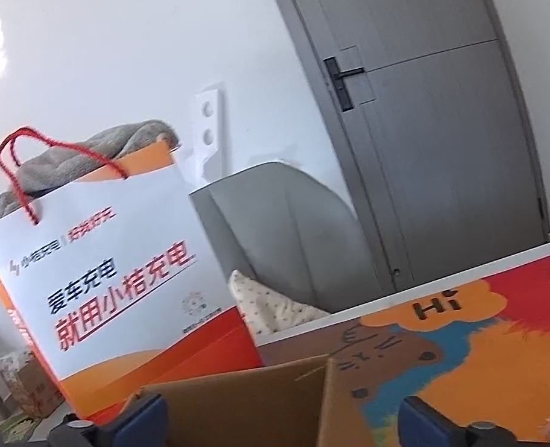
Tell me if the spot at (x=277, y=134) is farther away than the spot at (x=17, y=353).

no

In this picture, how far from the camera is the spot at (x=324, y=76)? Reply in plain English.

1.77 m from the camera.

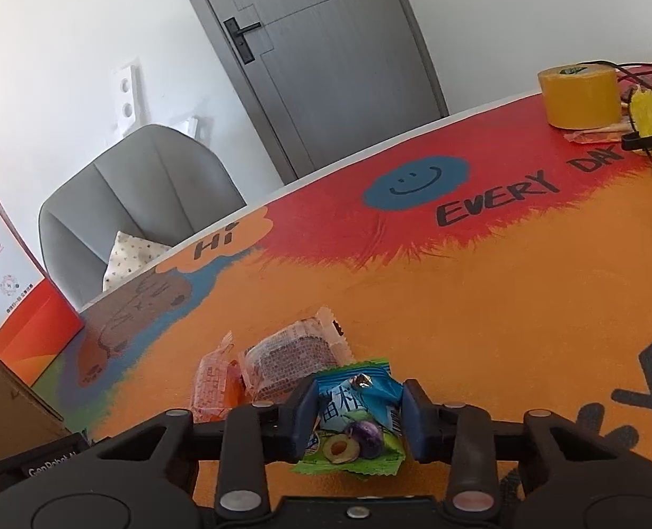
Tell me if the spot at (x=202, y=82) is farther away than the spot at (x=349, y=385).

yes

In this picture, how far from the camera is the spot at (x=447, y=253)? Reply in plain English.

0.23 m from the camera.

